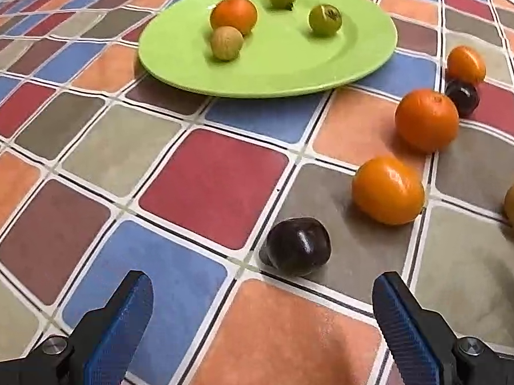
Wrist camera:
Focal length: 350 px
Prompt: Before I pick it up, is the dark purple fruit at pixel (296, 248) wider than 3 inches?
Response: no

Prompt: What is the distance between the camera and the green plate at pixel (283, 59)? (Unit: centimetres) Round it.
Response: 27 centimetres

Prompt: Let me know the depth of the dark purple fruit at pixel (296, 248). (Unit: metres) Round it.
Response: 0.15 metres

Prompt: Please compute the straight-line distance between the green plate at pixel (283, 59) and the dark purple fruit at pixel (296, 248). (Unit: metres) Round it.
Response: 0.17 metres

